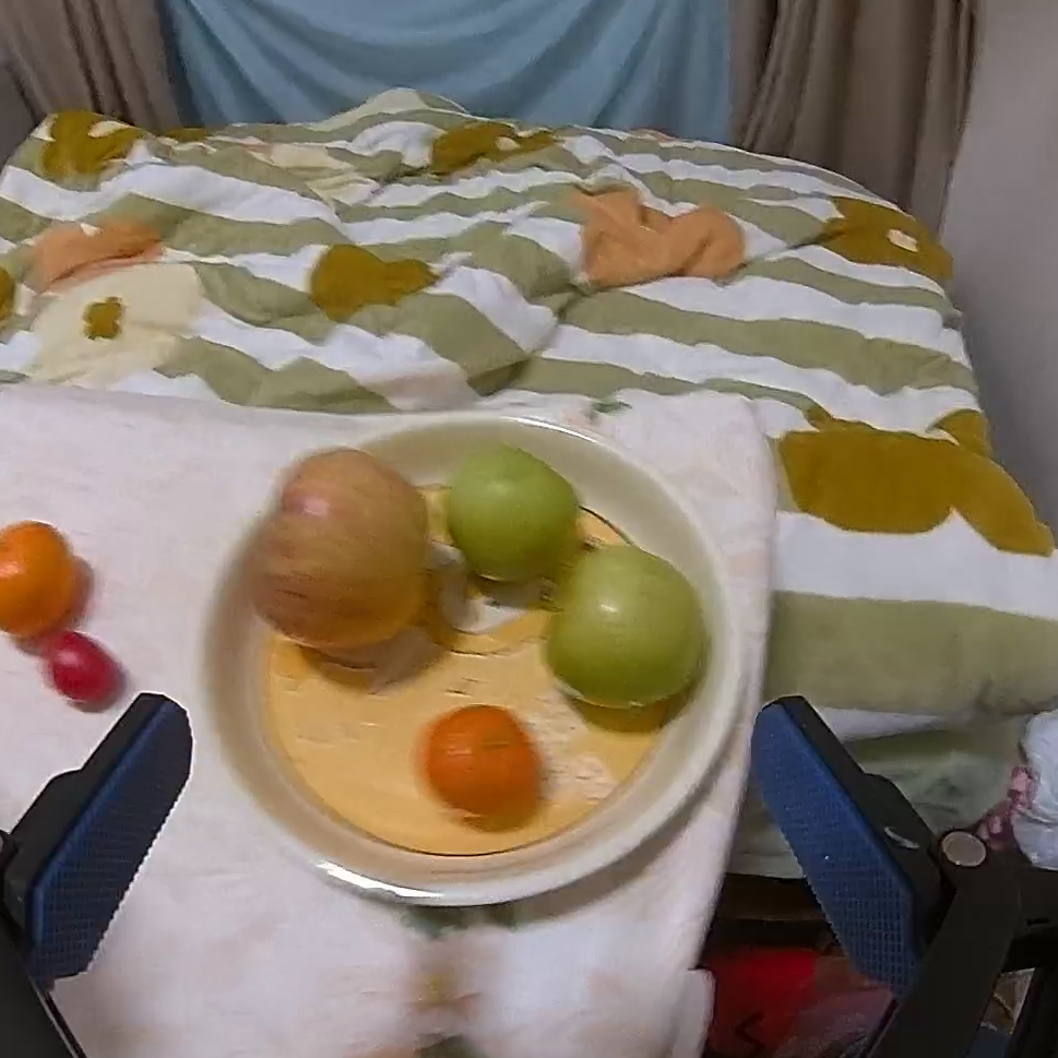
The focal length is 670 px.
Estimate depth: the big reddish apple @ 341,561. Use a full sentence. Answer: The depth of the big reddish apple @ 341,561 is 21.1 centimeters.
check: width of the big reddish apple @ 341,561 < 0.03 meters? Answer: No.
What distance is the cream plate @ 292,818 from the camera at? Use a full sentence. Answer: The cream plate @ 292,818 sits 19.7 centimeters from the camera.
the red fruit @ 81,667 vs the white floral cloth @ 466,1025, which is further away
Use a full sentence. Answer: Of the red fruit @ 81,667 and the white floral cloth @ 466,1025, the one with the larger depth is the red fruit.
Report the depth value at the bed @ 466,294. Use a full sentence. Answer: The bed @ 466,294 has a depth from the camera of 63.8 centimeters.
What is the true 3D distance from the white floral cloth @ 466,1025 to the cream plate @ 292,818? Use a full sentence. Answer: A string stretched from the white floral cloth @ 466,1025 to the cream plate @ 292,818 would measure 9.0 centimeters.
